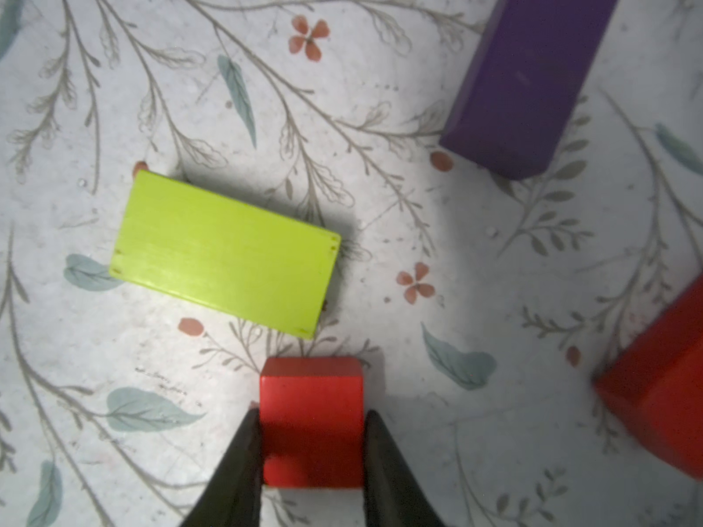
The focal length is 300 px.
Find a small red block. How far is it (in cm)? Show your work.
Position in the image: (312, 390)
Opposite edges: (260, 422), (364, 422)
Size in pixels = 364 - 260 = 104 px
Actual size ≈ 2.9 cm
Depth = focal length · actual size / size in pixels = 300 · 2.9 / 104 = 8.4 cm
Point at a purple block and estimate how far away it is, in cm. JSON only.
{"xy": [532, 61], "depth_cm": 8.2}
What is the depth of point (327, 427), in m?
0.084
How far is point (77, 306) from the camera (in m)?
0.096
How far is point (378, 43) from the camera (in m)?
0.097
